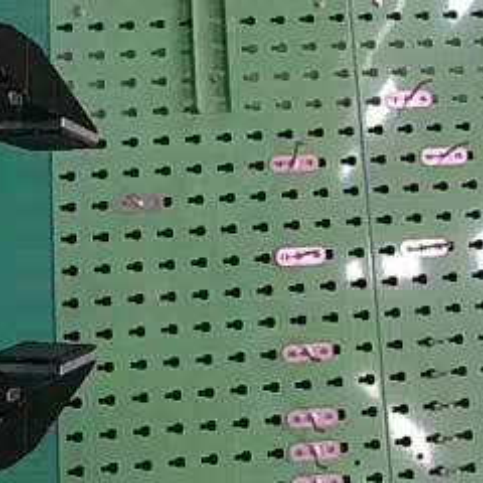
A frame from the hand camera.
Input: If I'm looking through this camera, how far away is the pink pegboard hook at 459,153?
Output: About 79.1cm
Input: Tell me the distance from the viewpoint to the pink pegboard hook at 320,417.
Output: About 73.9cm
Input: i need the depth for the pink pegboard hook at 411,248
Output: About 77.4cm
